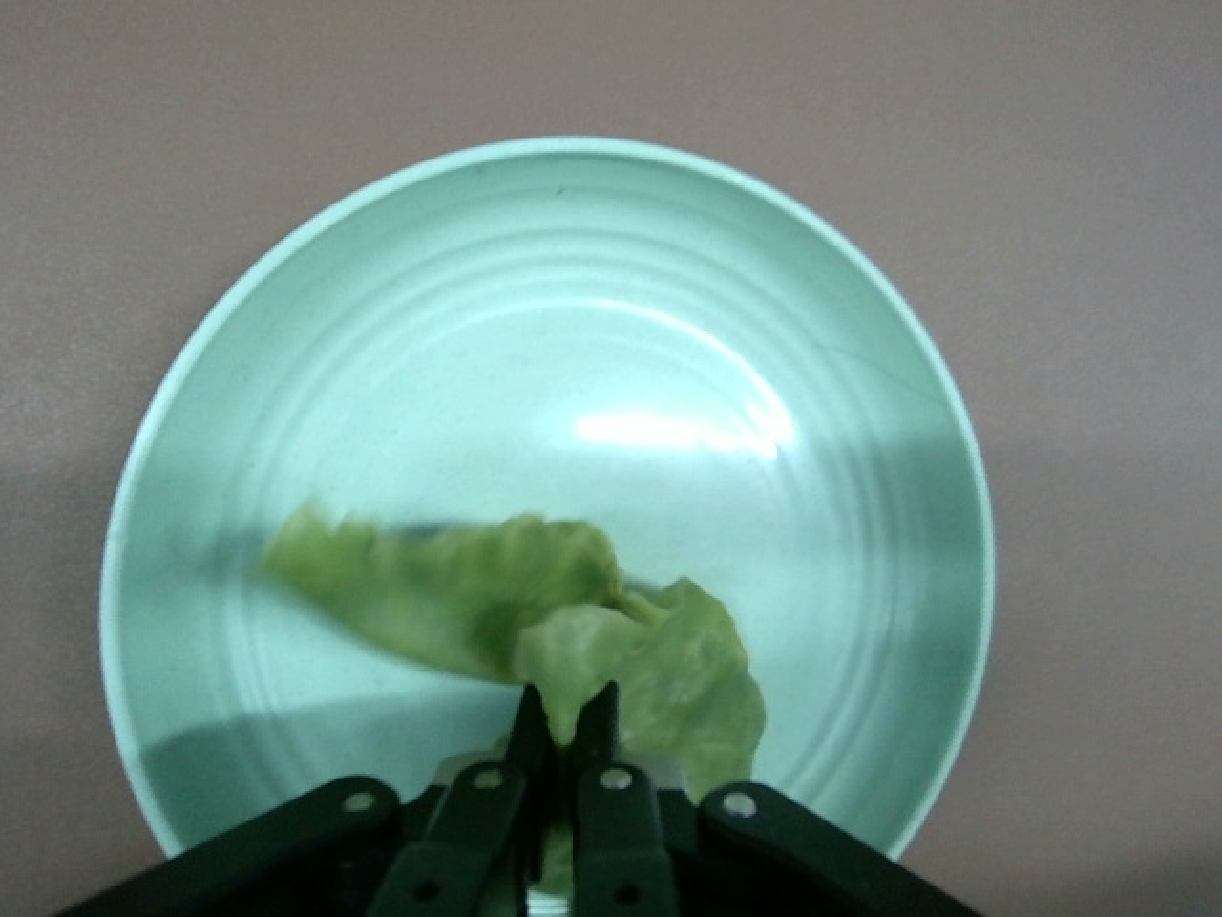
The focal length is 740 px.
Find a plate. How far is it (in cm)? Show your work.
Position in the image: (575, 287)
Endpoints: (118, 493), (990, 500)
Size in the image = √((990 - 118)² + (500 - 493)²) = 872 px
True size ≈ 19.5 cm
Depth = focal length × true size / size in the image = 740 × 19.5 / 872 = 16.5 cm
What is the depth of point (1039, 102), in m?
0.217
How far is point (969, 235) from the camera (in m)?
0.211
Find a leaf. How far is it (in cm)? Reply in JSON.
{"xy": [476, 591], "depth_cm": 15.0}
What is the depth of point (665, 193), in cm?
16.8
